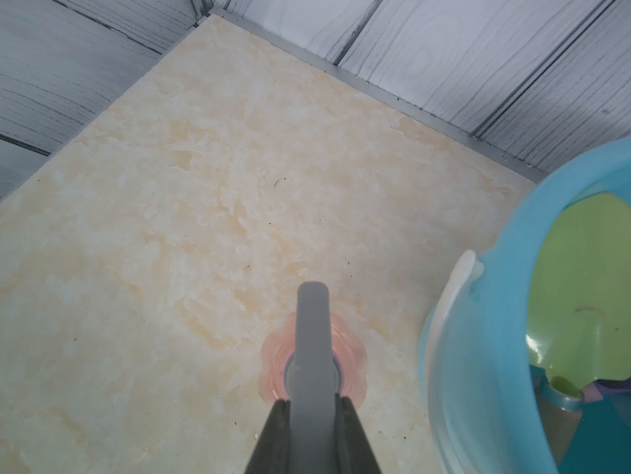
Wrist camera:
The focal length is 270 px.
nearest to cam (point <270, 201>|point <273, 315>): Point <273, 315>.
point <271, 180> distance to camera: 0.340 m.
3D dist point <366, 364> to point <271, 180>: 0.228 m.
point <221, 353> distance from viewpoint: 0.269 m.
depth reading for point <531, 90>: 0.291 m.
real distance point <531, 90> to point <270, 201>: 0.304 m.
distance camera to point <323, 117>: 0.372 m.
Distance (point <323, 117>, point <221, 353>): 0.304 m.
